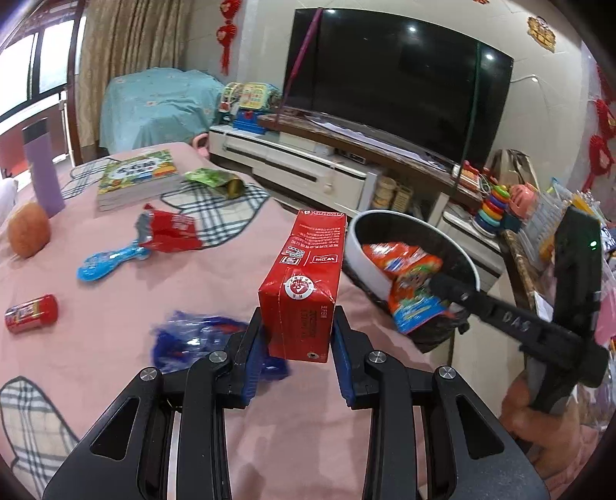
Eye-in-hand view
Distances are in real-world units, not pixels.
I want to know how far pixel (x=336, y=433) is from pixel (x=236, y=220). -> roughly 28.8 cm
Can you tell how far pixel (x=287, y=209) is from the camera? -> Estimated at 131.6 cm.
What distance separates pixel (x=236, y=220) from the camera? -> That's 33.0 cm.
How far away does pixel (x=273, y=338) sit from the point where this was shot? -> Pixel (x=273, y=338) sits about 10.5 cm away.
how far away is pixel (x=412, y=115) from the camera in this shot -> Looks like 92.9 cm.
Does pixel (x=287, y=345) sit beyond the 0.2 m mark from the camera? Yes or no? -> no
